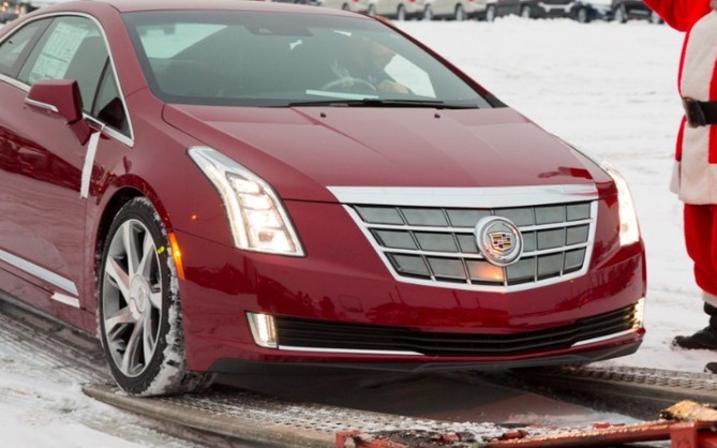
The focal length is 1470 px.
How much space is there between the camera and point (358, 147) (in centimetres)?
494

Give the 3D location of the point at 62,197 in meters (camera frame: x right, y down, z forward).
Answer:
(-1.11, -0.10, 5.52)

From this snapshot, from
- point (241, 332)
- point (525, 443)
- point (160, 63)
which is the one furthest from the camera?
point (160, 63)

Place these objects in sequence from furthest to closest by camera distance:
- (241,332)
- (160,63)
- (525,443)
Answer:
(160,63) → (241,332) → (525,443)

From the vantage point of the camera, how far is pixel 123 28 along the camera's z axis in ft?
18.9

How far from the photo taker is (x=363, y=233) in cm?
456

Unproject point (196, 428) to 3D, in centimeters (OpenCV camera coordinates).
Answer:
(-53, 66, 478)

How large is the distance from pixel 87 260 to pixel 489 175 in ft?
5.00

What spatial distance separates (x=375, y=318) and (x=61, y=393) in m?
1.42

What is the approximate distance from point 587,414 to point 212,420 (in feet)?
4.54

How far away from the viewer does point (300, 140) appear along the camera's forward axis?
495cm

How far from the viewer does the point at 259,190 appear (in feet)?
15.3

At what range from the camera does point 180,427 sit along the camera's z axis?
495 cm

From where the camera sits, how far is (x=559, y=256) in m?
4.83

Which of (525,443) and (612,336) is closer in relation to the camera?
(525,443)

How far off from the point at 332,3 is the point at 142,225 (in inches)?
1858

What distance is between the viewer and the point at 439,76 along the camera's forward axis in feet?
20.1

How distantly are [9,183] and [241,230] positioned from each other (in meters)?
1.72

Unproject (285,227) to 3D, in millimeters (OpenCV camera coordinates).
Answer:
(-227, 12, 4582)

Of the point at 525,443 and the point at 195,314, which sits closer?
the point at 525,443

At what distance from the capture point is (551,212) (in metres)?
4.87

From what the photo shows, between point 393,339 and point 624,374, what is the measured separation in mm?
1060

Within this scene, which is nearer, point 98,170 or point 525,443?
point 525,443
